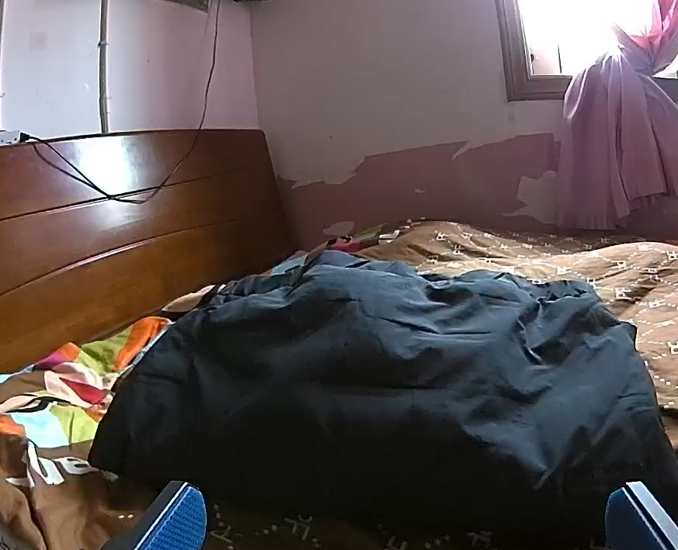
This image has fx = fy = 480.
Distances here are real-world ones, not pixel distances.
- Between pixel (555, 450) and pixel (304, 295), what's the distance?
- Approx. 0.266m
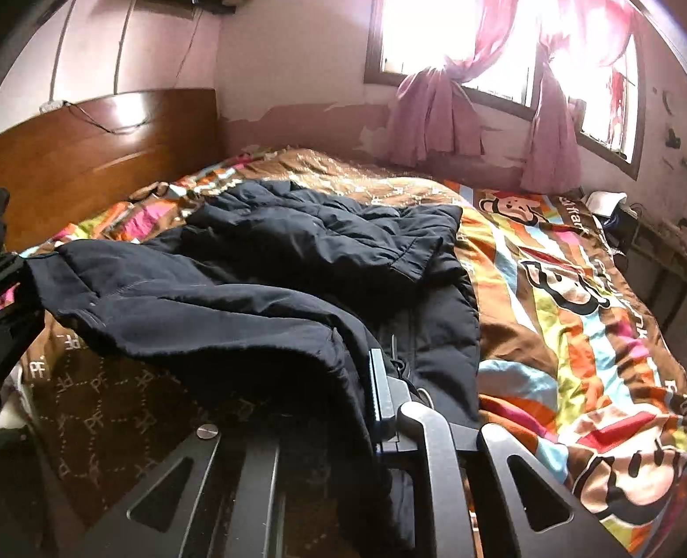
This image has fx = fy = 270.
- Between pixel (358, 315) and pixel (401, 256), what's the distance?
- Approx. 0.103m
